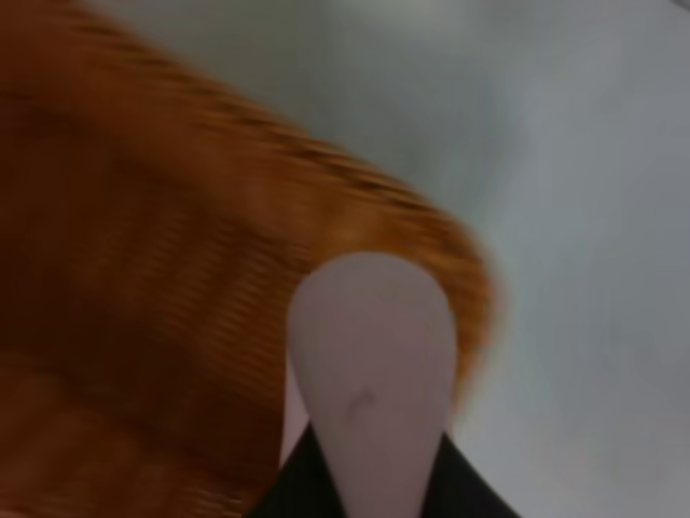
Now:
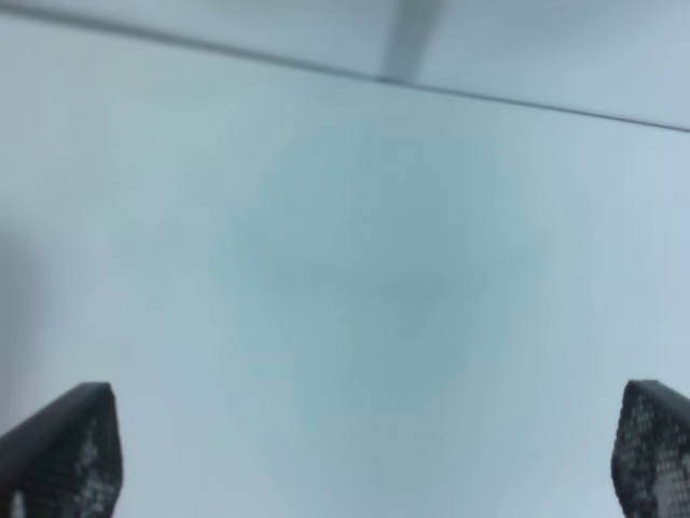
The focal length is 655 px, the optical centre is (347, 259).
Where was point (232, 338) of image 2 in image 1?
[644, 240]
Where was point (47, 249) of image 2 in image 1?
[530, 108]
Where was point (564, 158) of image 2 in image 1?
out of view
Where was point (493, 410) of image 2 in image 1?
out of view
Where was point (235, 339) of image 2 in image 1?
[646, 242]
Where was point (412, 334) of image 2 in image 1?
out of view
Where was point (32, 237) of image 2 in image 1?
[523, 94]
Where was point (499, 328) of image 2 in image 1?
out of view
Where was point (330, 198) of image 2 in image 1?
out of view
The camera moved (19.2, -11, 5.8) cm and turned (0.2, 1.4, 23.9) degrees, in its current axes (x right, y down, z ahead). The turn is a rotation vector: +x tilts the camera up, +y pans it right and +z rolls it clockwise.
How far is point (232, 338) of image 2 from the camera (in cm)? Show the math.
Match in image 1: (644, 240)
Lens distortion: small
Corrected for the turn = (644, 240) rotated by (-0.2, -1.4, -23.9) degrees = (593, 128)
Disparity in x = 593 - 232 = 361 px
Pixels from centre = 593 - 347 = 246 px
Depth = (focal length · move right - pixels from centre · move ahead) / disparity = (655 · 19.2 - 246 · 5.8) / 361 = (12576 - 1426.8) / 361 = 11149.2 / 361 = 30.9 cm
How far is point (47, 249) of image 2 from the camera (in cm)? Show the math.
Match in image 1: (530, 108)
Lens distortion: small
Corrected for the turn = (530, 108) rotated by (-0.2, -1.4, -23.9) degrees = (437, 54)
Disparity in x = 437 - 47 = 390 px
Pixels from centre = 437 - 347 = 90 px
Depth = (focal length · move right - pixels from centre · move ahead) / disparity = (655 · 19.2 - 90 · 5.8) / 390 = (12576 - 522) / 390 = 12054 / 390 = 30.9 cm
